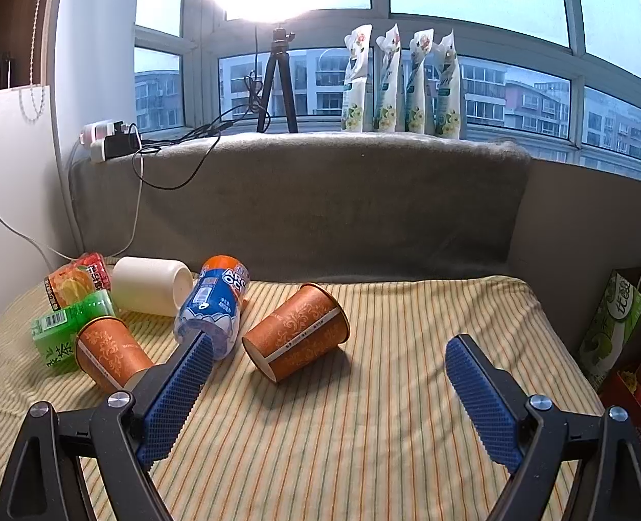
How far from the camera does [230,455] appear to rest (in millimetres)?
202

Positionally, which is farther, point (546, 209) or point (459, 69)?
point (459, 69)

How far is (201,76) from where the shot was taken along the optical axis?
1025 millimetres

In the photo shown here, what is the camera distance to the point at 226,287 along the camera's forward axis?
0.33m

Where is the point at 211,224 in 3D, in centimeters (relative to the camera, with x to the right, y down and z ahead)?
(-17.2, -5.6, 47.6)

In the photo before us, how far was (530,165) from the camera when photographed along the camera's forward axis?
1.240 feet

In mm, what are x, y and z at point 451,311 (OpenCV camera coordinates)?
(155, 61, 348)

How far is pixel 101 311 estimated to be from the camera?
0.929 feet

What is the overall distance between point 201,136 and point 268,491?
51.3 centimetres

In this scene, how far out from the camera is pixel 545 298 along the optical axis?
46.9cm

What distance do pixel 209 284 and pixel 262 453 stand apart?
0.601ft

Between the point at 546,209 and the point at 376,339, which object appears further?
the point at 546,209

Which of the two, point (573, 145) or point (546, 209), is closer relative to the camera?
point (546, 209)

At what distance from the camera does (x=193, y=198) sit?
461 millimetres

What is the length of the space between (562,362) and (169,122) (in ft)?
4.31

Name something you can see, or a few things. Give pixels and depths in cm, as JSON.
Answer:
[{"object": "orange cup", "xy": [297, 332], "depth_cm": 26.7}, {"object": "grey padded backrest", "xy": [295, 203], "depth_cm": 45.0}, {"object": "tripod", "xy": [286, 86], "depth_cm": 47.7}]

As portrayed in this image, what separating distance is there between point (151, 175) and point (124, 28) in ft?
1.82

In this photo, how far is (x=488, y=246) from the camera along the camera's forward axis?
0.45 m
